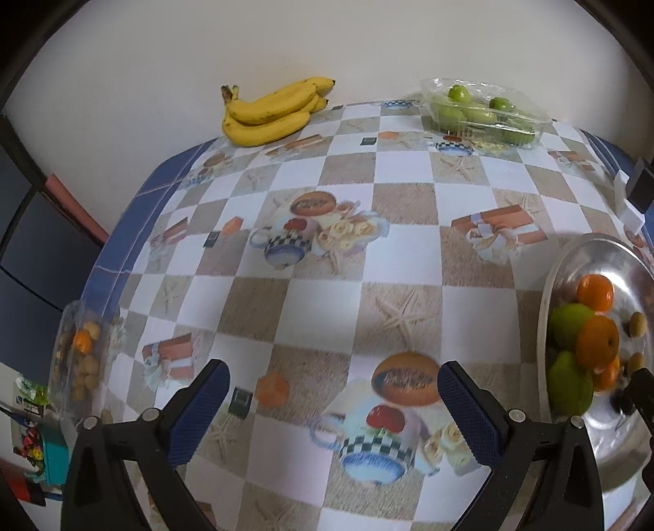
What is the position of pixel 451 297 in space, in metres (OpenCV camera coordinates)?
(0.094, 0.008, 0.181)

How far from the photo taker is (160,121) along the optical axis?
431 millimetres

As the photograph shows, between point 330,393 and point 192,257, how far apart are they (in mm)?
238

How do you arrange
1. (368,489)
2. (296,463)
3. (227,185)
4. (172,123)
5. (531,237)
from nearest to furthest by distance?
1. (368,489)
2. (296,463)
3. (531,237)
4. (227,185)
5. (172,123)

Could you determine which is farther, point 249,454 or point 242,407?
point 242,407

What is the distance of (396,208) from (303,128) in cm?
26.5

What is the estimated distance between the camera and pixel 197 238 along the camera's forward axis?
29.8 centimetres

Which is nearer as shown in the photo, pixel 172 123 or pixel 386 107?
pixel 386 107

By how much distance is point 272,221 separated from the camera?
10.55 inches

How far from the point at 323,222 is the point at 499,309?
182 millimetres

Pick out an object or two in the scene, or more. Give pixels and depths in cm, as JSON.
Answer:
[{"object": "bananas", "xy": [272, 112], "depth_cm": 33.1}]

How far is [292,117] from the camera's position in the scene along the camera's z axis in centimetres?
34.6

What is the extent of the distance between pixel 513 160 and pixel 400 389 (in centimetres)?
30.4

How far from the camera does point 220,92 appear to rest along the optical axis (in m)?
0.379

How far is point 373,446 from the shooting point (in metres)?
0.145

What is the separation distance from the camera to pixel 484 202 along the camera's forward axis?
8.28 inches

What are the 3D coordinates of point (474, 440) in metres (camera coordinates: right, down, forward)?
(0.051, 0.055, 0.067)

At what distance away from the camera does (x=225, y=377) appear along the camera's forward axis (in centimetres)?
9.8
